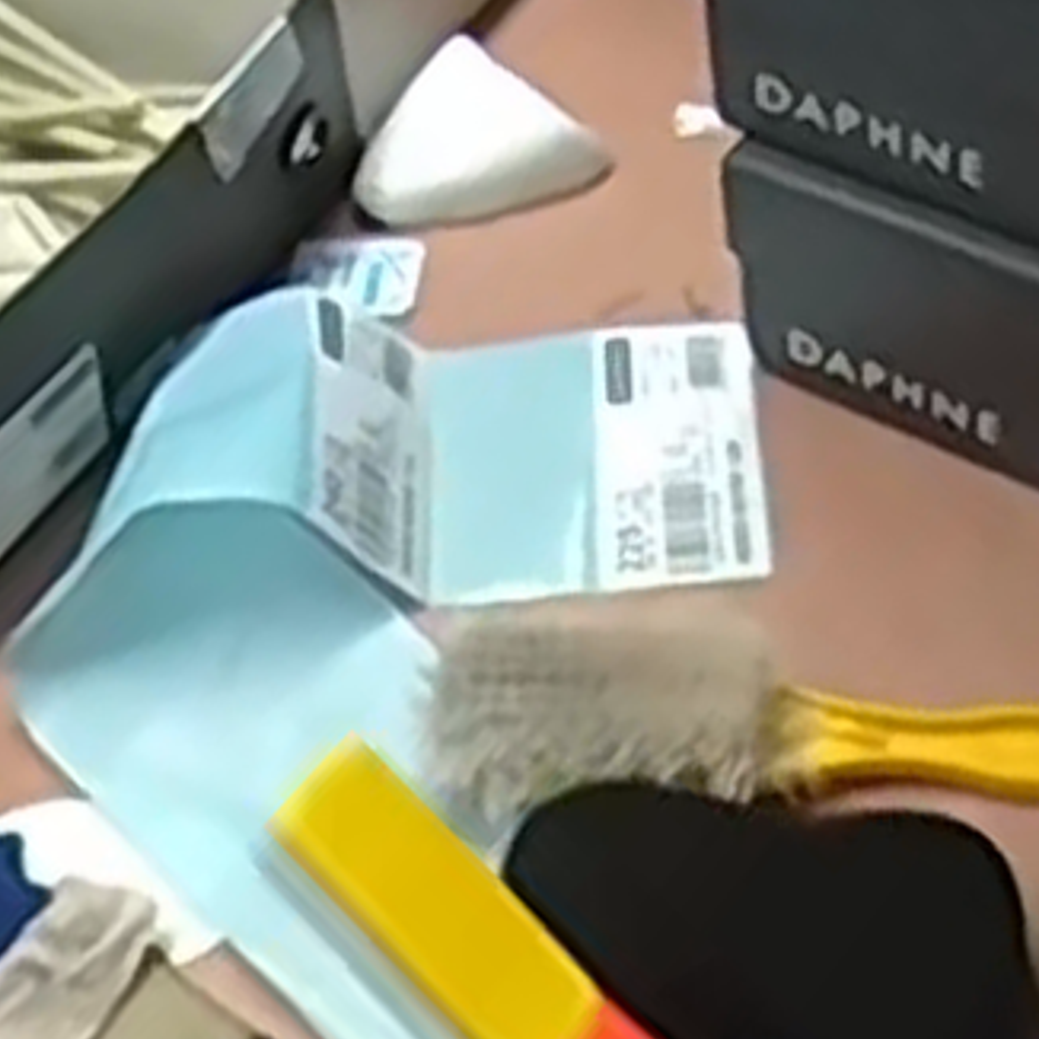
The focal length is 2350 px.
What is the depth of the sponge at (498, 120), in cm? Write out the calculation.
Opposite edges: (436, 50), (603, 179)
Physical size ≈ 7.2 cm
Size in the image = √((603 - 436)² + (179 - 50)²) = 211 px
Distance = focal length × physical size / size in the image = 2350 × 7.2 / 211 = 80.2 cm
